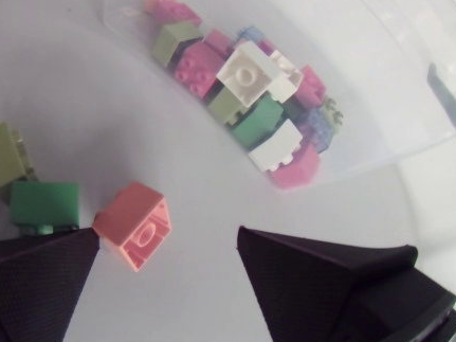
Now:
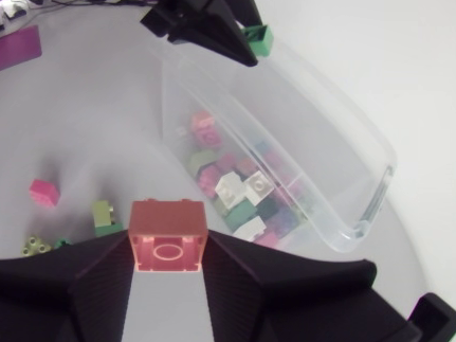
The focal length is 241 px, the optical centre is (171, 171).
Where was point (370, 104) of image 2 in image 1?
[348, 13]
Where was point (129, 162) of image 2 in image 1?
[47, 54]
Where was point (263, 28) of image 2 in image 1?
out of view
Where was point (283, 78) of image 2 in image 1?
out of view
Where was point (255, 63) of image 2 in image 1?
out of view
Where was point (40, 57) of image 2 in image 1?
out of view
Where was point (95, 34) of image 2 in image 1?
out of view
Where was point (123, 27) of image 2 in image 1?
out of view
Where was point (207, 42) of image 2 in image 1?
out of view
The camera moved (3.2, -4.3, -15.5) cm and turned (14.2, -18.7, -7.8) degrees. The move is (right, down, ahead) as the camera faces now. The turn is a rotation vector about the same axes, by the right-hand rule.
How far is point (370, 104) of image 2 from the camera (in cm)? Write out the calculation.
In image 1: (348, 13)
Lens distortion: too large to triangulate
Depth ≈ 38.3 cm
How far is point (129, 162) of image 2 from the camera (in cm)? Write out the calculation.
In image 1: (47, 54)
Lens distortion: too large to triangulate
Depth ≈ 34.8 cm
